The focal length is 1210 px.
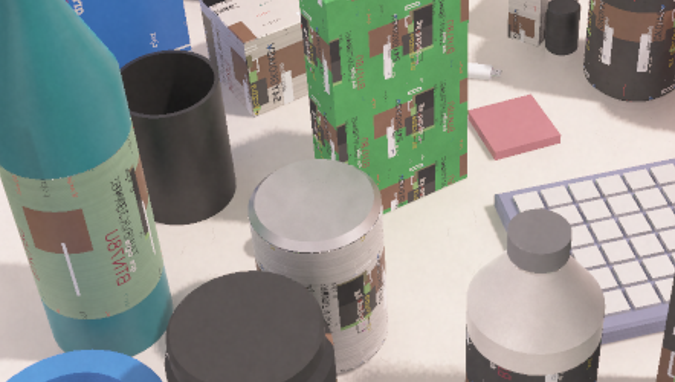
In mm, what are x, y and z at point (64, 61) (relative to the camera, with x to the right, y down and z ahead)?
(-136, -64, 602)

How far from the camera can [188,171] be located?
0.786 meters

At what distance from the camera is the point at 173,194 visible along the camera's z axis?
79.7 centimetres

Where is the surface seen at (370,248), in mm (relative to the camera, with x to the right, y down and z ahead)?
(18, 31, 661)

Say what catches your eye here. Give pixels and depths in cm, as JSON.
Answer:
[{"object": "mug", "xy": [180, 139], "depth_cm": 76.7}]

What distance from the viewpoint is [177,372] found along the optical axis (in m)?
0.582

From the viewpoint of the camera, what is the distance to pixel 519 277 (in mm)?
574

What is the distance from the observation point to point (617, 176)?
0.799 meters

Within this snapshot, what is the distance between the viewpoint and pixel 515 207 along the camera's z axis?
0.788 metres

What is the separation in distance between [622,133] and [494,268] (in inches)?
11.89

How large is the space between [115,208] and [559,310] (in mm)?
246

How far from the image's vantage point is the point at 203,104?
2.499ft

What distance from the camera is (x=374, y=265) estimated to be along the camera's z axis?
673mm
